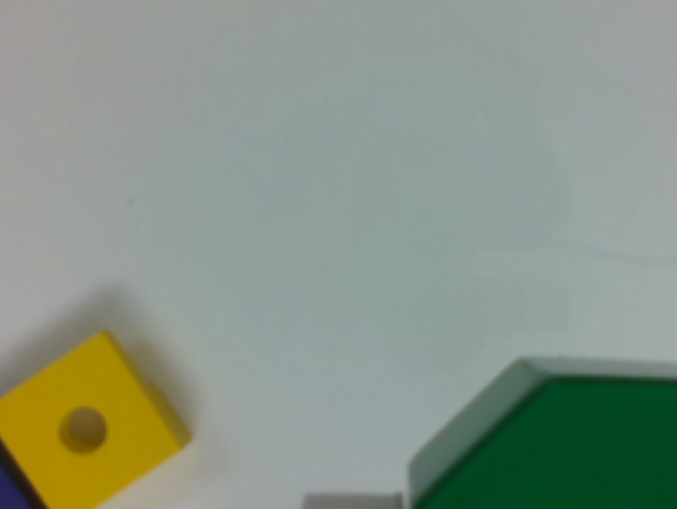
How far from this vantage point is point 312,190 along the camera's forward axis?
366 mm

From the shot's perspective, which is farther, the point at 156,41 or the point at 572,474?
the point at 156,41

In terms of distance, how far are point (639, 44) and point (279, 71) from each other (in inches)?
5.10

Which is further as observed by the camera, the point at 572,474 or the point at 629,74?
the point at 629,74

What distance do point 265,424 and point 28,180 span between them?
12.3 centimetres

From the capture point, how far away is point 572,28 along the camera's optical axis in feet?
1.185

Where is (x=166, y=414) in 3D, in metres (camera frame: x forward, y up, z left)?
(0.361, -0.057, 0.061)

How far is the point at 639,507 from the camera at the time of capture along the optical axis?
0.104 metres

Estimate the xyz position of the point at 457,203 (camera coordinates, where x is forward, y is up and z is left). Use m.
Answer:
(0.364, 0.019, -0.043)

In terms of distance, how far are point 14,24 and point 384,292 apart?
0.163 metres

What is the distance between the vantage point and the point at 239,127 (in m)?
0.367

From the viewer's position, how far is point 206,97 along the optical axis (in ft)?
1.205

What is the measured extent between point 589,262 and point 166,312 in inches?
6.07

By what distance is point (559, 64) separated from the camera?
14.24 inches

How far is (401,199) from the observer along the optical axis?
0.365 m

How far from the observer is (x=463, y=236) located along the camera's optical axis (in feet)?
1.196

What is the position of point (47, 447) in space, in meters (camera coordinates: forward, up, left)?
(0.357, -0.067, 0.100)

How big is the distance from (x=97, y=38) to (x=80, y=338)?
0.108 metres

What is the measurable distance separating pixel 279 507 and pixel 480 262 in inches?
4.54

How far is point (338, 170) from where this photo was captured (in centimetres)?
36.6
